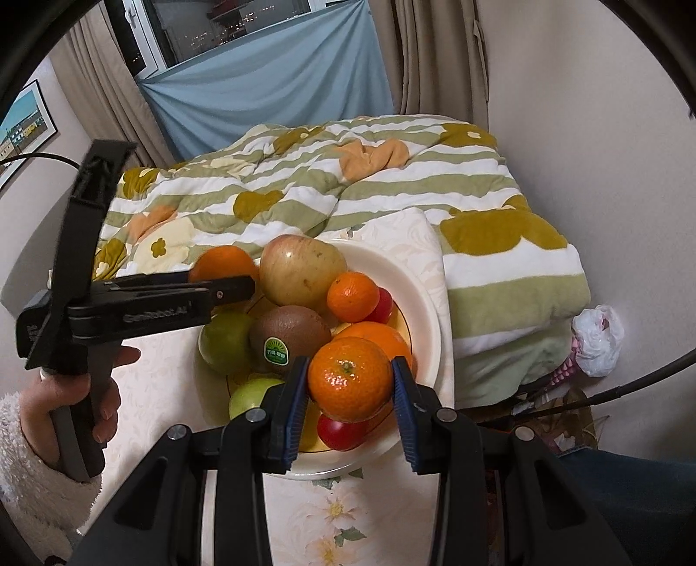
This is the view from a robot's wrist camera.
The green-striped quilt at (348, 187) lies at roughly 678 mm from the camera.
Point (420, 412) sits 78 mm from the camera.
In this image, the depth of the mandarin at (348, 379) is roughly 98 mm.
Seen from the camera, point (176, 175) lies at a depth of 810 mm.
The white bowl at (429, 314) is farther from the camera than point (133, 304) by 87 mm.
The segment joining the white bowl at (429, 314) and the mandarin at (348, 379) has a length of 103 mm.
